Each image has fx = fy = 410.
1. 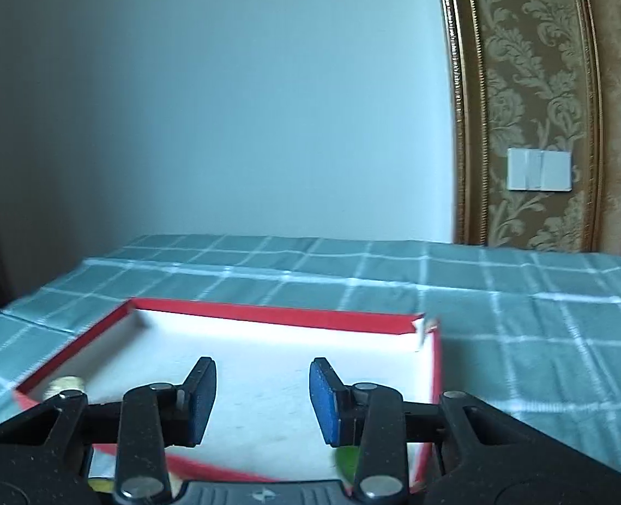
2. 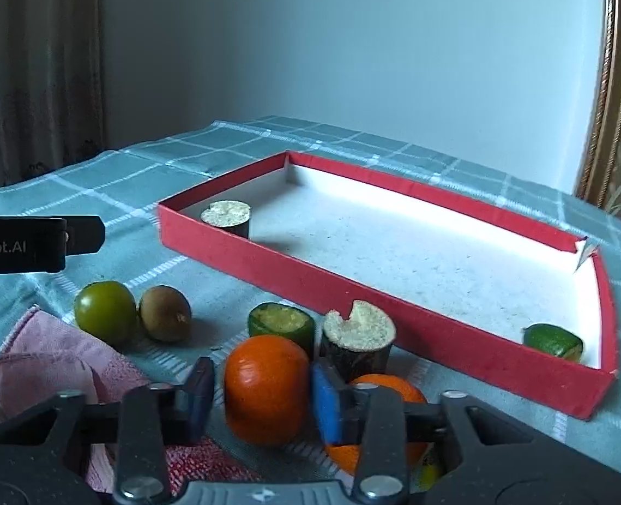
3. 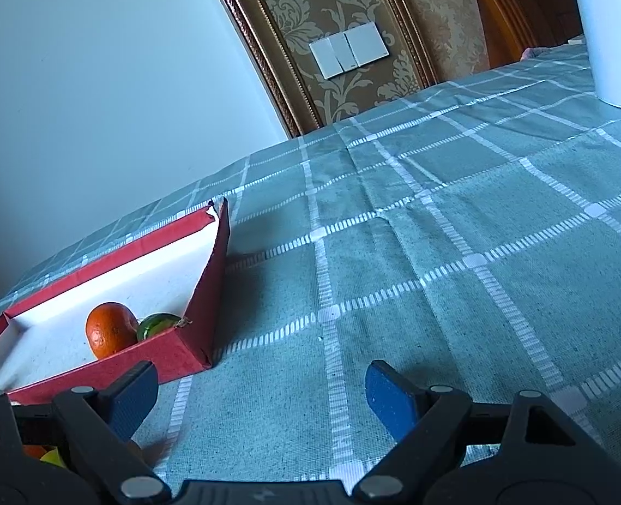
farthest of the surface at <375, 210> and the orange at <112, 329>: surface at <375, 210>
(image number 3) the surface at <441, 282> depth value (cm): 21.6
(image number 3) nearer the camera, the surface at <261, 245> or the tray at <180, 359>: tray at <180, 359>
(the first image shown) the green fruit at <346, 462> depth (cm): 23.7
